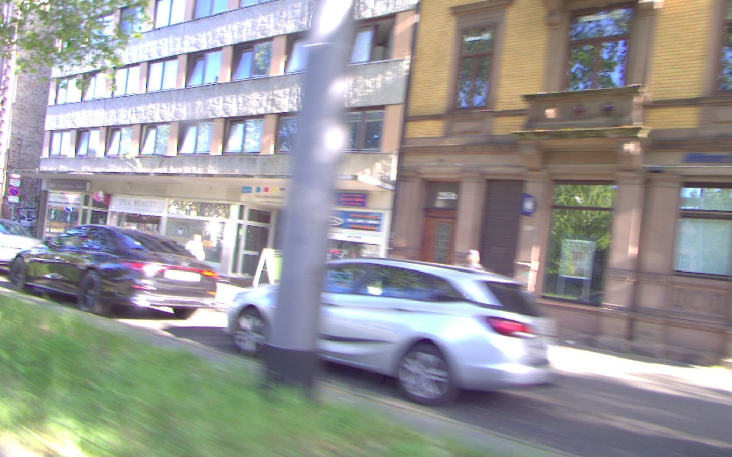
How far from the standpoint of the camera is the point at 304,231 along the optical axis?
14.6 feet

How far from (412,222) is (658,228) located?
6686mm

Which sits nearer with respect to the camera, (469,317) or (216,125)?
(469,317)

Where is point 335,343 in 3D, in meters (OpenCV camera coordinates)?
(-0.34, 1.28, 5.91)

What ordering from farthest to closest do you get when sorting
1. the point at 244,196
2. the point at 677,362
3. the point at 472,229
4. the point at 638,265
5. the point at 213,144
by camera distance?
the point at 213,144
the point at 244,196
the point at 472,229
the point at 638,265
the point at 677,362

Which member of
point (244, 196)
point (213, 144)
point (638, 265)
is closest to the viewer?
point (638, 265)

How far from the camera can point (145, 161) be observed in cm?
2381

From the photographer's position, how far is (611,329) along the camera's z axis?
1119 centimetres

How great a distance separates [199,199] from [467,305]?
1794 cm

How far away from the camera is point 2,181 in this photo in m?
32.9

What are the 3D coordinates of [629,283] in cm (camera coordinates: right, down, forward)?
(600, 119, 1113)

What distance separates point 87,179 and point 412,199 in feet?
57.0

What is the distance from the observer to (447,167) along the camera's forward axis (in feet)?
48.0

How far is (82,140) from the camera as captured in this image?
27.9m

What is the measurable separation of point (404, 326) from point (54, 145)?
30.5m

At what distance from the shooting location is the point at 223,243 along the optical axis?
20.1 meters

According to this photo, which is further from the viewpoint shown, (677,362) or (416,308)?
(677,362)

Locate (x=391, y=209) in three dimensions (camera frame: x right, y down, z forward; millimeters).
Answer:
(807, -539, 15455)

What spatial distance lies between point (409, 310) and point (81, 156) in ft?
88.9

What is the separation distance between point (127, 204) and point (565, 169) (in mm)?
19865

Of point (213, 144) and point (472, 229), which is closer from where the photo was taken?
point (472, 229)

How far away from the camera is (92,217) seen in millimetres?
27276

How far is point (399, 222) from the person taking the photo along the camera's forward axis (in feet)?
50.5
